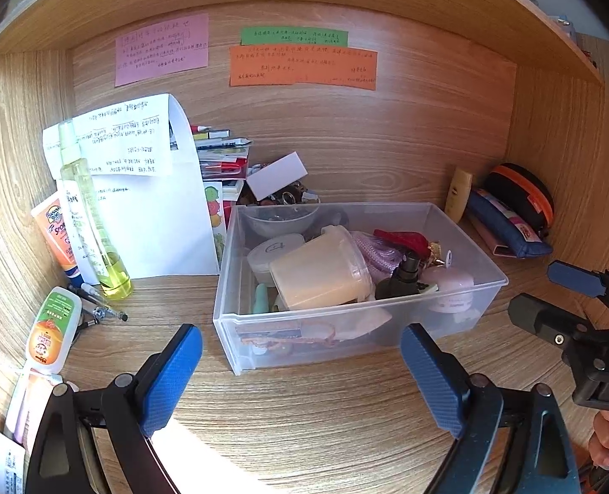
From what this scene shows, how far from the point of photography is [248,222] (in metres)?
0.30

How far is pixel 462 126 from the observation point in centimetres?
36.9

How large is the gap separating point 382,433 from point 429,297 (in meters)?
0.11

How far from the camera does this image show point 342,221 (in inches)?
12.33

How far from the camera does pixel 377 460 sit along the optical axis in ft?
0.44

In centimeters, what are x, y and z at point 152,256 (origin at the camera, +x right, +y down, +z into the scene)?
(-18.7, 1.1, 27.9)

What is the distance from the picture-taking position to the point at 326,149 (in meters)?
0.37

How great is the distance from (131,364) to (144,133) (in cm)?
21.0

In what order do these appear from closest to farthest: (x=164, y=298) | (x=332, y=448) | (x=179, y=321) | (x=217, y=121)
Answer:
(x=332, y=448), (x=179, y=321), (x=164, y=298), (x=217, y=121)

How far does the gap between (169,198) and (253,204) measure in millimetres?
109

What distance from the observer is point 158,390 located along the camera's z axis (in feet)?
0.20

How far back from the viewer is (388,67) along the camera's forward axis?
1.004ft

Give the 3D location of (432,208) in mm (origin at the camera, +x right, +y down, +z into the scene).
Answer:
(169, -52, 310)

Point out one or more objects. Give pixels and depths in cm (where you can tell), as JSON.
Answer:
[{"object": "clear plastic bin", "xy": [466, 295]}, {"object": "black pump bottle", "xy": [403, 273], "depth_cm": 18.7}, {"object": "small orange-label bottle", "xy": [51, 328]}, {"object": "sunscreen tube", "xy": [55, 231]}, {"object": "white box", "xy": [276, 174], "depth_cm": 31.0}, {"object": "cream tub", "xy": [319, 273], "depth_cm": 18.7}]

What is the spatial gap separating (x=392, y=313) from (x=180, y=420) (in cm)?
18.9

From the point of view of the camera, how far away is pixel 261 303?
0.24m

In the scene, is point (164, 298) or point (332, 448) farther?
point (164, 298)

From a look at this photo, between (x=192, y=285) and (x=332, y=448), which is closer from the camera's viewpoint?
(x=332, y=448)
